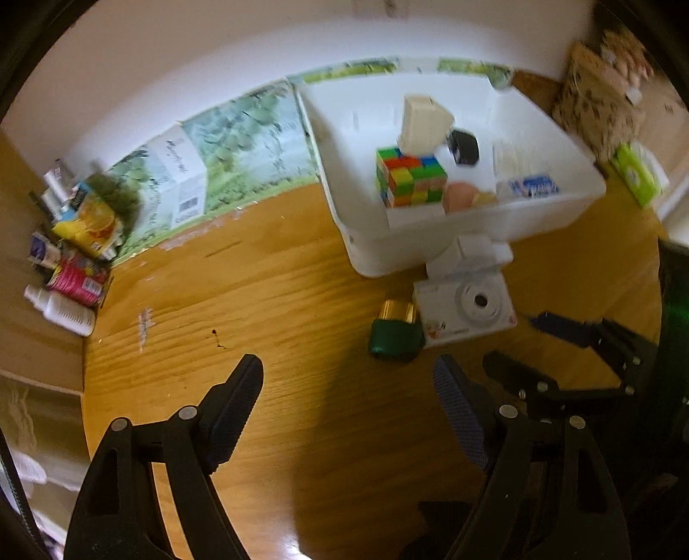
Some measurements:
**Question:** For this image, determine the depth of point 465,409. Measure in centimeters. Leave out the unit.
**Answer:** 7.8

**Question:** If you measured straight from point 352,181 to point 485,208 with a ruler, what would you get? Measure in centimeters. Leave out the unit.
**Answer:** 17.1

**Question:** How far away from the viewer does point 461,365 sit? Measure in centimeters. Leave out the unit.
**Answer:** 20.7

**Question:** Less than 10cm between the lens and point 411,500? Return a boolean.
**Answer:** False

**Question:** Please verify whether the lens is less than 8.8cm from point 364,359. Return a boolean.
**Answer:** False

